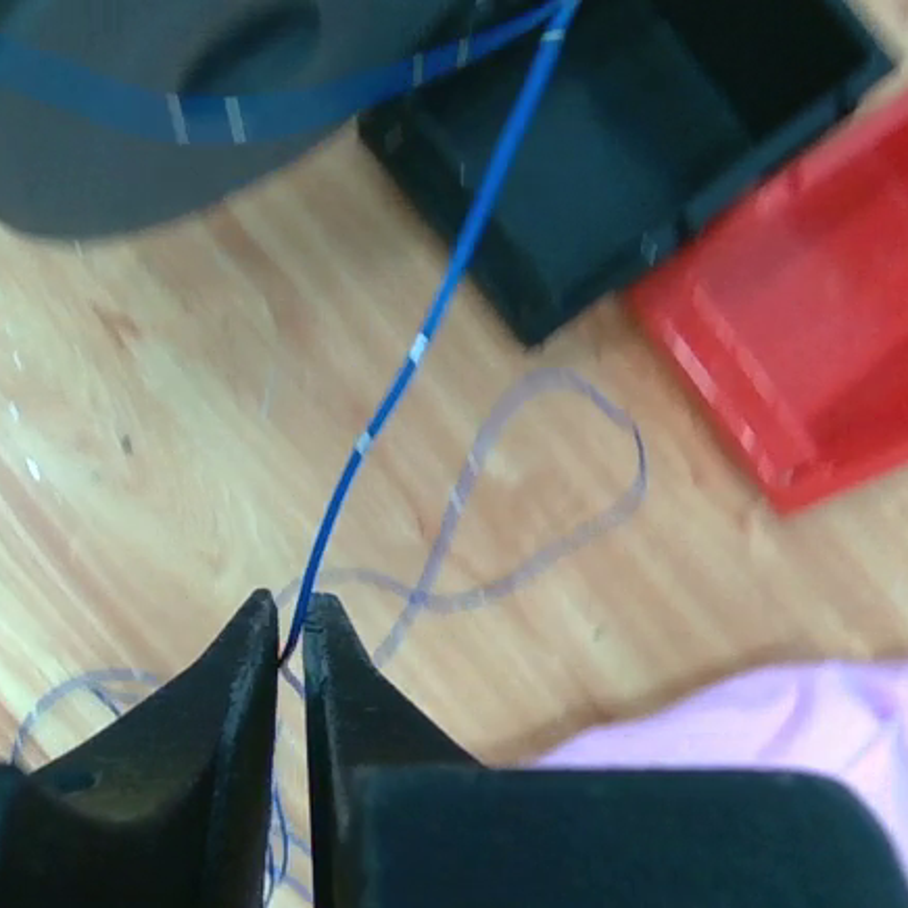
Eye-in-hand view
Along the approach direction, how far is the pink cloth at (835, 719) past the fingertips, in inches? 3.5 inches or so.
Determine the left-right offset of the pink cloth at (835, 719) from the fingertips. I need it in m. Best guess: 0.216 meters right.
